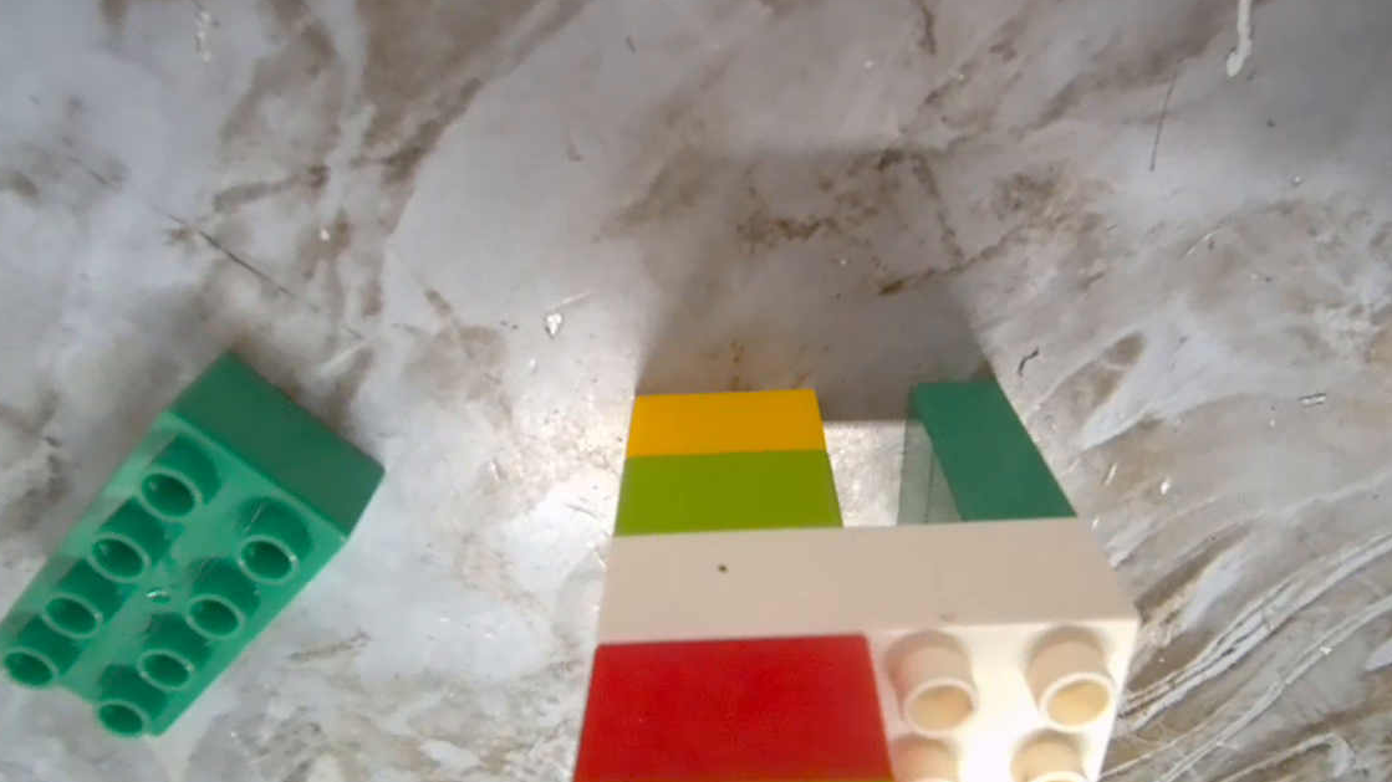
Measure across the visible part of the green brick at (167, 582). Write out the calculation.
Actual size ≈ 6.4 cm
Edges: (76, 694), (306, 413)
Size in the image = sqrt((306 - 76)^2 + (694 - 413)^2) = 363 px
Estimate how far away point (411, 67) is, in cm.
11.8
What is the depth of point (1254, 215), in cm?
13.2
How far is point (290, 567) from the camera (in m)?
0.135
